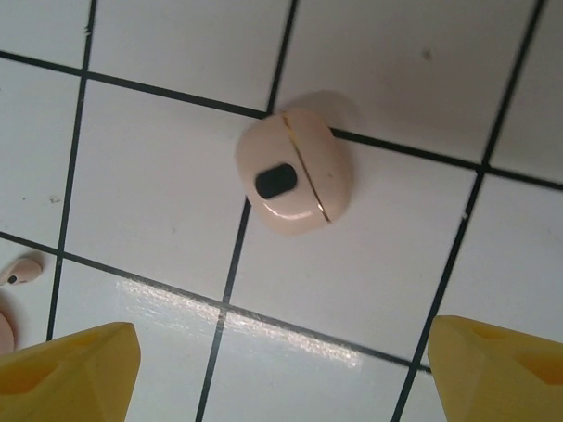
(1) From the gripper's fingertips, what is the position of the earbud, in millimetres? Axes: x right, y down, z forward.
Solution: (-141, 3, 111)
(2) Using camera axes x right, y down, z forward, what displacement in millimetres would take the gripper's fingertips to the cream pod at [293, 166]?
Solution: (6, -50, 60)
